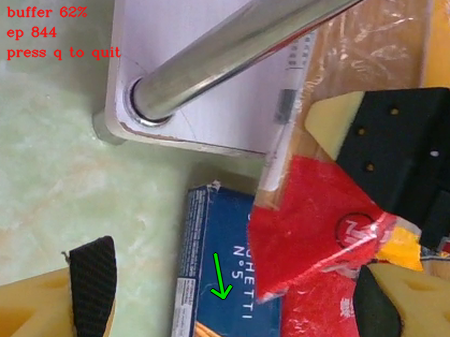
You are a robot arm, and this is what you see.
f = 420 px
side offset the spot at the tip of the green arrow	Left: 0.009 m
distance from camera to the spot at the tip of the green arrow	0.268 m
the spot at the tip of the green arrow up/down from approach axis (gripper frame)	Down: 0.154 m
